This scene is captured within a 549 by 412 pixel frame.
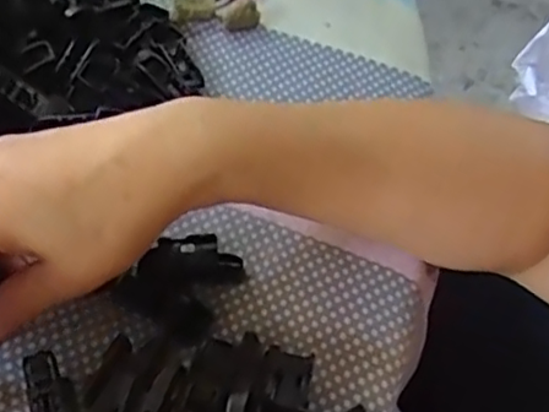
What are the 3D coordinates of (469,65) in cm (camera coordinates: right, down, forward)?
(41.4, -29.6, 155.5)

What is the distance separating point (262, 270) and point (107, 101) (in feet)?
0.377

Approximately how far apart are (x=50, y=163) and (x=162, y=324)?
0.297 feet

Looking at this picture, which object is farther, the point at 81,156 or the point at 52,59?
the point at 52,59

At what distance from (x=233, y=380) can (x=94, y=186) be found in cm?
9.5

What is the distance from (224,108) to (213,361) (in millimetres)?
104

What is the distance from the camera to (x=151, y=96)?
0.380 meters

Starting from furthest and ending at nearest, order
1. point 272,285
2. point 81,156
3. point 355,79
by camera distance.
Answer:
point 355,79 > point 272,285 > point 81,156

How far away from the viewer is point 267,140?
0.284 m

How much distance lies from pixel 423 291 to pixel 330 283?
0.152 ft

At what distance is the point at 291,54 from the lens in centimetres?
42.0

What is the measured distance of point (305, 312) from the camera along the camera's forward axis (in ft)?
1.084

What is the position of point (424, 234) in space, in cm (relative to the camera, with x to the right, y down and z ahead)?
(6.8, 1.3, 32.9)

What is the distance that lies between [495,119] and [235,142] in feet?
0.451

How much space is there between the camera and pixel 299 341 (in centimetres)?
32.2

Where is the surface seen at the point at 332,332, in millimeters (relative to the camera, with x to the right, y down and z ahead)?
(26, 57, 324)

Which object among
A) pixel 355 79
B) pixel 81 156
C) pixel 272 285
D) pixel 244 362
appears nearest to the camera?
pixel 81 156

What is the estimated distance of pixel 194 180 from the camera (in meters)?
0.274

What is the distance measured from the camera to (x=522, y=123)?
0.347 meters

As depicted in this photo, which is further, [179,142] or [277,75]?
[277,75]

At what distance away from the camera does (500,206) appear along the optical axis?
32.5 cm

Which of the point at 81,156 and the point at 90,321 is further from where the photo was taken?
the point at 90,321

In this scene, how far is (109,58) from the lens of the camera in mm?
393
